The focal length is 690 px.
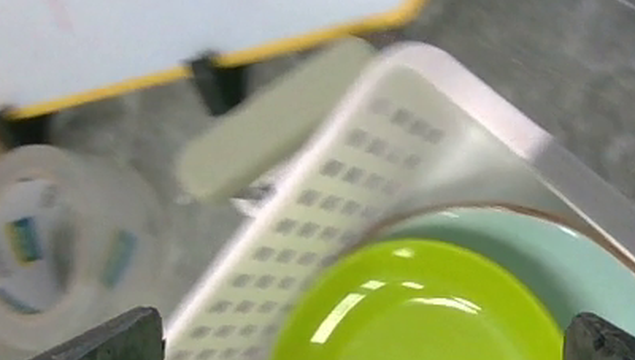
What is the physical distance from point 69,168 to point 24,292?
0.087 m

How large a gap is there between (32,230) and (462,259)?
0.278 metres

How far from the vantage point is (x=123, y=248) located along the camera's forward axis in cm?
36.9

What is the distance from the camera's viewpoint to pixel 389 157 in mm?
284

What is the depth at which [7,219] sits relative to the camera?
1.357ft

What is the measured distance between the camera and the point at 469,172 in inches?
12.14

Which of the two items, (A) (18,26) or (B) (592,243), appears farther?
(A) (18,26)

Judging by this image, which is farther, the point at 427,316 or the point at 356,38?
the point at 356,38

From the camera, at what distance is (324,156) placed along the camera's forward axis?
0.255 metres

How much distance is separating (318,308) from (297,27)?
0.130 metres

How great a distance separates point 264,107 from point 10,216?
19.1cm

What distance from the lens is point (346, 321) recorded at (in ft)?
1.001

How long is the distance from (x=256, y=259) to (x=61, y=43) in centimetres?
18.2

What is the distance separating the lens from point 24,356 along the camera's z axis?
0.442m

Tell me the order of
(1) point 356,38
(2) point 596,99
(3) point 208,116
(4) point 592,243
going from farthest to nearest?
(3) point 208,116, (1) point 356,38, (2) point 596,99, (4) point 592,243

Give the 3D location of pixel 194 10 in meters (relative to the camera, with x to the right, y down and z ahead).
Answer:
(-0.057, -0.079, 0.340)

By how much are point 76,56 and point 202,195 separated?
125 millimetres

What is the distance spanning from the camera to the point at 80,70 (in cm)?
39.0

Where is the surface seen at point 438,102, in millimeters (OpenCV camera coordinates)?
(48, -30, 270)

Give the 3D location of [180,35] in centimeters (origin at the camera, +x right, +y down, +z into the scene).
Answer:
(-6.6, -7.0, 35.3)

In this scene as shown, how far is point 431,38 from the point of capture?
32.8 centimetres

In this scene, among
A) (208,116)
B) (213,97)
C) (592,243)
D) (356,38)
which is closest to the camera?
(592,243)

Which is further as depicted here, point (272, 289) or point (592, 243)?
point (272, 289)
